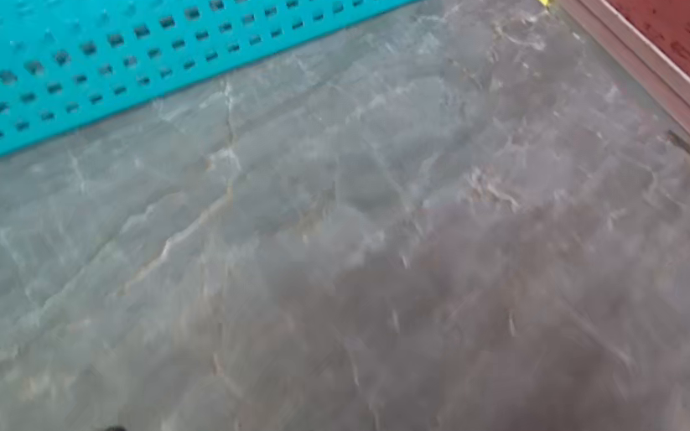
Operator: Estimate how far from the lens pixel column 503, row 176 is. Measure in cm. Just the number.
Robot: 22.8
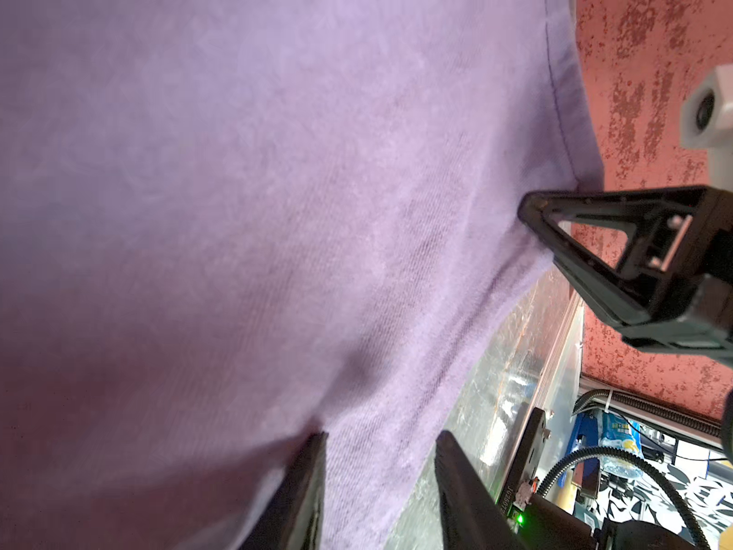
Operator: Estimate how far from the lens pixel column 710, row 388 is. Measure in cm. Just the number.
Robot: 43.4
